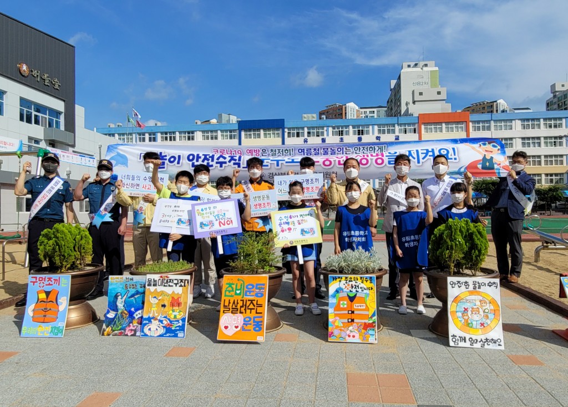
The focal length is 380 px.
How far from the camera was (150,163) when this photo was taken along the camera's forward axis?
219 inches

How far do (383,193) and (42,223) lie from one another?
5087mm

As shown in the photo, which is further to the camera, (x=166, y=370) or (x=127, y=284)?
(x=127, y=284)

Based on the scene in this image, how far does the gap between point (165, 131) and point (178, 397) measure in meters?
68.6

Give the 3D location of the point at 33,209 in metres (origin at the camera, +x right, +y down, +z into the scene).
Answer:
(-3.68, 0.09, 5.55)

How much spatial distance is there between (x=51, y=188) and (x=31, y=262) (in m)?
1.16

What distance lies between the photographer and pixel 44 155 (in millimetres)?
6668

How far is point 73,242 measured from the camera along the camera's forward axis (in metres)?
4.53

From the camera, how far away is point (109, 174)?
579cm

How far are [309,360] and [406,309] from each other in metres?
2.09

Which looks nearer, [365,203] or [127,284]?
[127,284]

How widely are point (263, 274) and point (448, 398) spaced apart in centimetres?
215

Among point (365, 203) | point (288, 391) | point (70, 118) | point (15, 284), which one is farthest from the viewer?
point (70, 118)

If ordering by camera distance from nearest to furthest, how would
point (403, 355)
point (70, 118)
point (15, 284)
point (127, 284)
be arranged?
point (403, 355) → point (127, 284) → point (15, 284) → point (70, 118)

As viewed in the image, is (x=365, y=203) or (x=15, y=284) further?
(x=15, y=284)

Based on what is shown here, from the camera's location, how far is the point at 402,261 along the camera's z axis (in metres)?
4.87

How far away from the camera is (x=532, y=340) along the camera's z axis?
12.8 feet

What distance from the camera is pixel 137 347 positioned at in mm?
3824

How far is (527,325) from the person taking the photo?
4.38 metres

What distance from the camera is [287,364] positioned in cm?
339

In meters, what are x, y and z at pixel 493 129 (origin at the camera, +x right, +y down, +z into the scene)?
(32.95, -11.65, 59.50)

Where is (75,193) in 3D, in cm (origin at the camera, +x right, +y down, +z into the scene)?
(-321, -15, 581)

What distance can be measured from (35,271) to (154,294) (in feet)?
5.54
